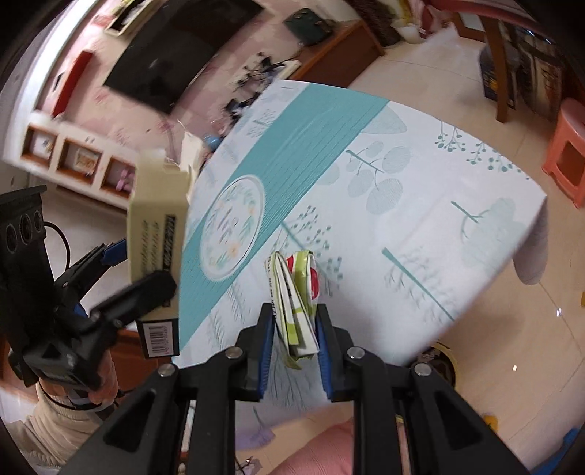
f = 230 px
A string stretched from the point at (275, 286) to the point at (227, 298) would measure 24.4 cm.
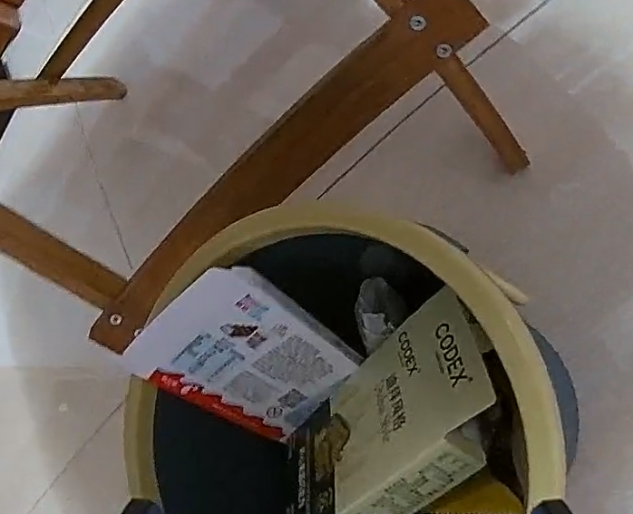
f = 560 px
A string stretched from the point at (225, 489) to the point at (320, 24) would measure 50.4 cm.
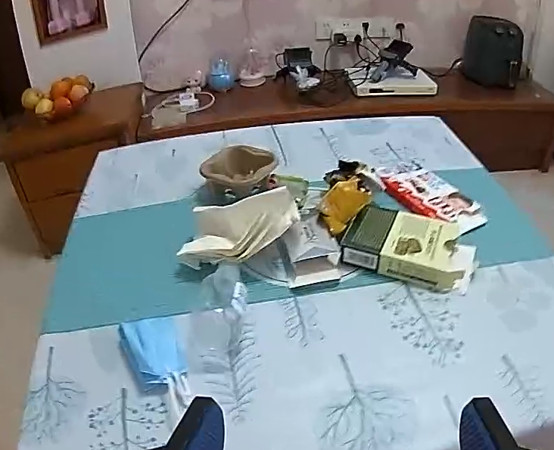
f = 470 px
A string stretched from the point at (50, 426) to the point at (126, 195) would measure 39.5 cm.
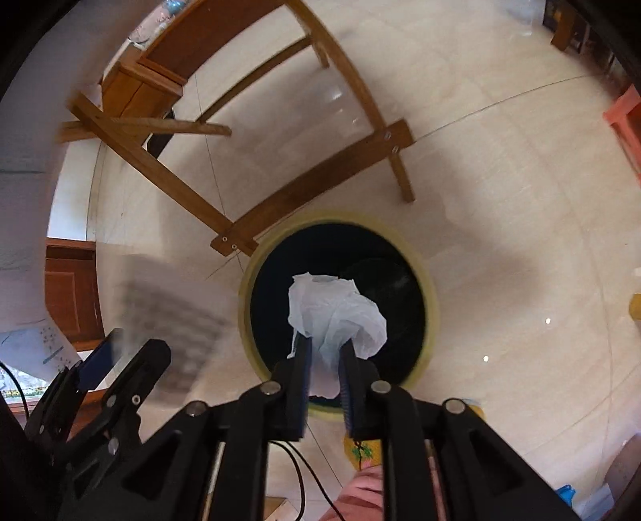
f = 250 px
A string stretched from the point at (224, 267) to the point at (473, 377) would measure 67.3 cm.
